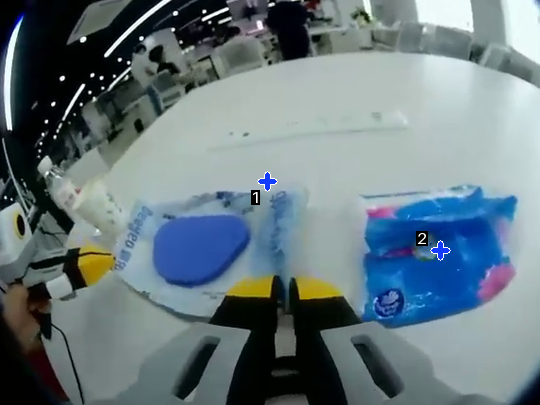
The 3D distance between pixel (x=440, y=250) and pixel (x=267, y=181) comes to 17.2 cm.
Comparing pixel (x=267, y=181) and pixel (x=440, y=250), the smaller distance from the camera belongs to pixel (x=440, y=250).
